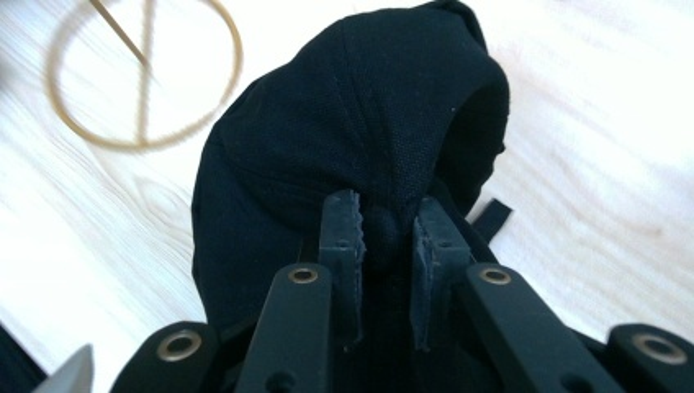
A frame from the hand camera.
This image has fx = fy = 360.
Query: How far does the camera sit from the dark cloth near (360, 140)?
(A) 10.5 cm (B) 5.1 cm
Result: (A) 10.5 cm
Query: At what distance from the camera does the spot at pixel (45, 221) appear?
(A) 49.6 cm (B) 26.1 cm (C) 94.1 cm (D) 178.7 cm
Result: (B) 26.1 cm
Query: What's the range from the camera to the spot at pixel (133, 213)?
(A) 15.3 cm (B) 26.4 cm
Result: (B) 26.4 cm
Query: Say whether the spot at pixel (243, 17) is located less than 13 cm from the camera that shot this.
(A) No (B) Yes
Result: (A) No
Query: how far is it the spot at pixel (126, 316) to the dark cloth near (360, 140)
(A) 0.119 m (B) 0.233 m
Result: (B) 0.233 m
